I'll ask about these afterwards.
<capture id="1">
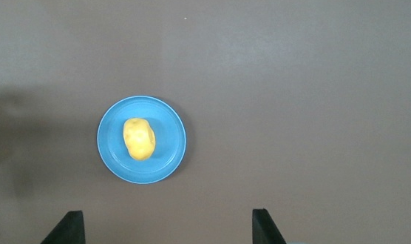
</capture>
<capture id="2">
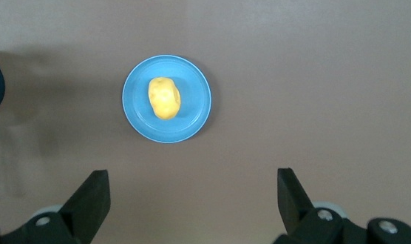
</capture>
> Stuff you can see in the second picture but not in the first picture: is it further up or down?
down
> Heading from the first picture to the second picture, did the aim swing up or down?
down
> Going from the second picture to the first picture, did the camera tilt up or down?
up
